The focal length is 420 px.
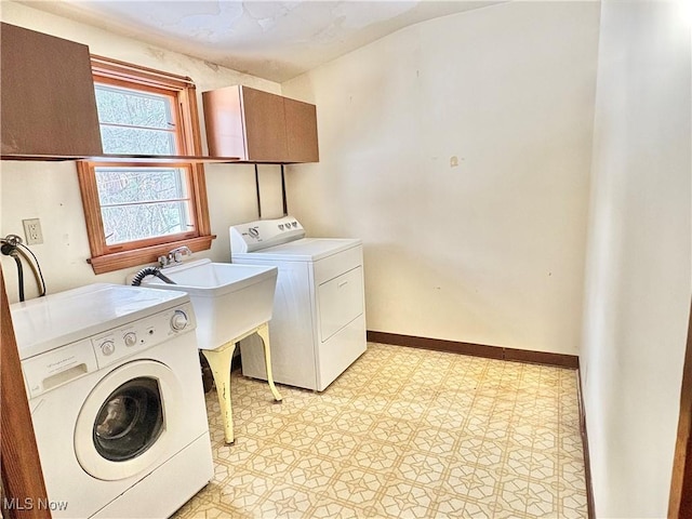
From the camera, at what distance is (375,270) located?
11.0 ft

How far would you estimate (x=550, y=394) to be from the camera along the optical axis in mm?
2537

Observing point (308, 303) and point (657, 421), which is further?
point (308, 303)

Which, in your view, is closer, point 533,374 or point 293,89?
point 533,374

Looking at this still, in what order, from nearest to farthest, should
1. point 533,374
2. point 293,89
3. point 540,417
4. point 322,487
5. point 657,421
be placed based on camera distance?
point 657,421 → point 322,487 → point 540,417 → point 533,374 → point 293,89

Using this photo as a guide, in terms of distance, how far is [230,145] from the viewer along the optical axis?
2.64 metres

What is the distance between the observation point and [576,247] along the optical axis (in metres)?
2.66

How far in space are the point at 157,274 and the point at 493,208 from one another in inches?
84.9

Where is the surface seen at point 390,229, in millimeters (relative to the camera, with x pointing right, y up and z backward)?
(348, 230, -3223)

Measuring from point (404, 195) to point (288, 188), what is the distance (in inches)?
40.4

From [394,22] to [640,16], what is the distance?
6.27 ft

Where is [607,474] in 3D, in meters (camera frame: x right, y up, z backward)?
(0.82, -0.68, -1.31)

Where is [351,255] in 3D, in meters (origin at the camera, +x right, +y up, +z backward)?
(0.04, 0.03, -2.95)

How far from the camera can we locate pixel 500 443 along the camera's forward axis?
210 centimetres

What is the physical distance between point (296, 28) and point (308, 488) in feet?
8.04

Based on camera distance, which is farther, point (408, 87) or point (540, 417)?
point (408, 87)

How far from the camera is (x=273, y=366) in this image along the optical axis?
9.16 feet

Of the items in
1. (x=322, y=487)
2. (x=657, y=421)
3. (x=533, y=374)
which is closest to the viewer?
(x=657, y=421)

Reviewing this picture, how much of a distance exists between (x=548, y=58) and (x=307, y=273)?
197cm

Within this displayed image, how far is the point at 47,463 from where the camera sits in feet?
4.24

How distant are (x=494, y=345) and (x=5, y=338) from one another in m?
2.96

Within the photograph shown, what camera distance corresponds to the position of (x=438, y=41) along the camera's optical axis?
2820 millimetres

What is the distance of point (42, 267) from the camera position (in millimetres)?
1893
